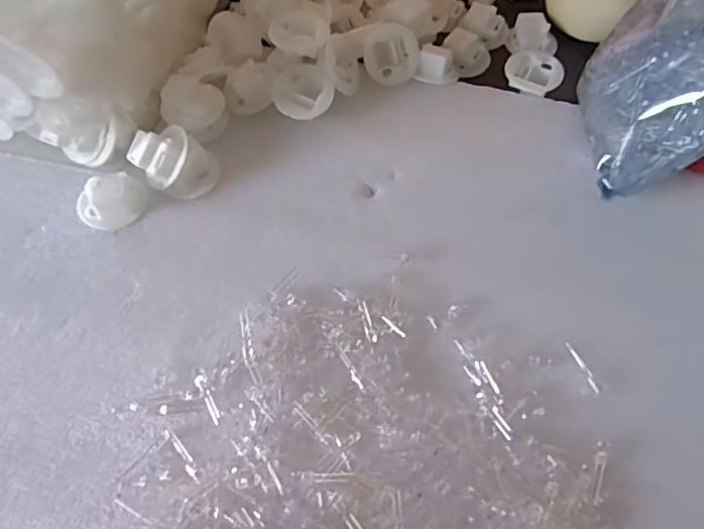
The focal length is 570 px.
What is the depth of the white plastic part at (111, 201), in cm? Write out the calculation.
Edges: (77, 201), (147, 201)
Real size ≈ 3.5 cm
Apparent size = 147 - 77 = 70 px
Distance from the camera = focal length · real size / apparent size = 570 · 3.5 / 70 = 28.5 cm
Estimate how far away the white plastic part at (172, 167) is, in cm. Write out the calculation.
Edges: (137, 131), (207, 191)
Real size ≈ 4.7 cm
Apparent size = √((207 - 137)² + (191 - 131)²) = 92 px
Distance from the camera = focal length · real size / apparent size = 570 · 4.7 / 92 = 29.1 cm
